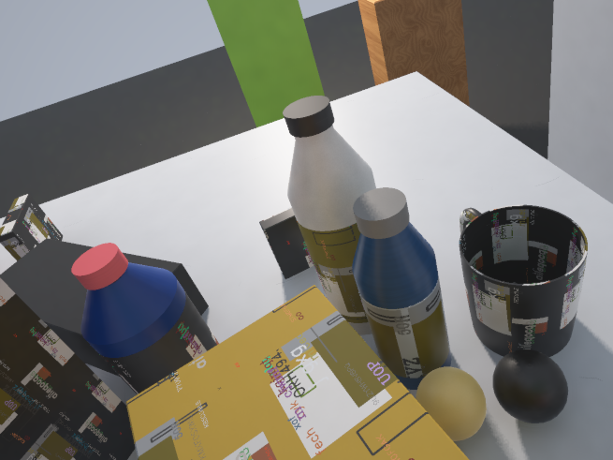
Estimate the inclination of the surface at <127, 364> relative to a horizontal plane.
around 90°
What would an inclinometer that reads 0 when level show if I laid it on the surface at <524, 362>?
around 10°
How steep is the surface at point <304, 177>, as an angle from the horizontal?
around 65°
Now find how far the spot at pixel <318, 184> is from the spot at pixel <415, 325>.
around 10.6 cm
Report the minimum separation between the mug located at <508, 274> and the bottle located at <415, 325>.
around 2.0 cm
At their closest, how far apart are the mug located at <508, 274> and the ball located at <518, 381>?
around 0.9 cm
